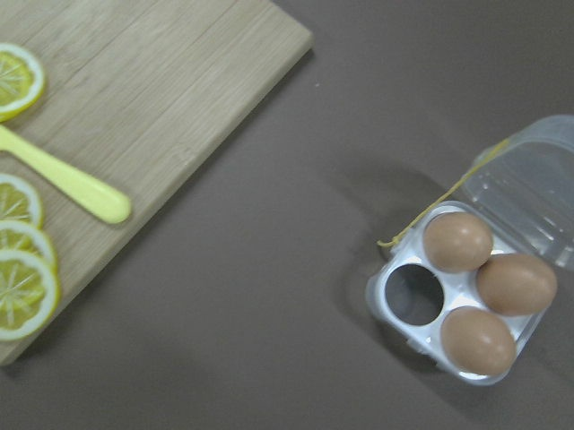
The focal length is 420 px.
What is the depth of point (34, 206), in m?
0.28
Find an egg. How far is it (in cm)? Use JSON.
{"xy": [477, 339], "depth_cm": 25.1}
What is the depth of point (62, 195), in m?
0.29
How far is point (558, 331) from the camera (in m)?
0.31
